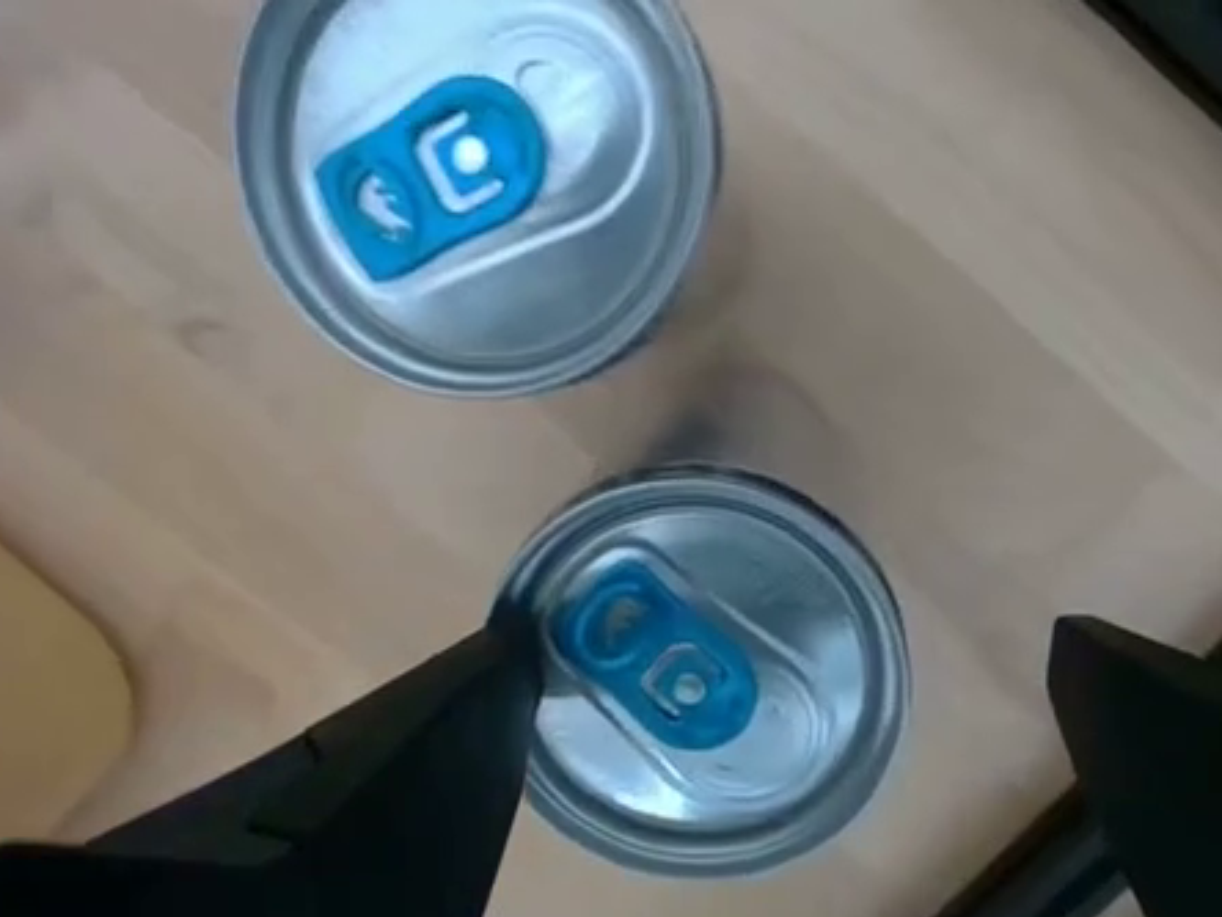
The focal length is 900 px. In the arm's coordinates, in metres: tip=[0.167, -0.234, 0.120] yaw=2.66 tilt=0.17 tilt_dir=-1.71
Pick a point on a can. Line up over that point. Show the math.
Can: at (477, 136)
Spot straight below the gripper: (789, 652)
Offset right in the picture ≈ -0.033 m
Offset up in the picture ≈ 0.057 m
Picture right, in the arm's axes = (cos(yaw), sin(yaw)) = (cos(2.66), sin(2.66)) = (-0.886, 0.463)
Picture up, in the arm's axes = (-sin(yaw), cos(yaw)) = (-0.463, -0.886)
Move = offset right · picture right + offset up · picture up = -0.033 · (-0.886, 0.463) + 0.057 · (-0.463, -0.886) = (0.003, -0.066) m
Goal = tip + move = (0.167, -0.234) + (0.003, -0.066) = (0.170, -0.300) m
Distance to move = √(0.003² + (-0.066)²) = 0.066 m
Lined up before moving (within 0.02 m)? 0.066 ≥ 0.02, so no
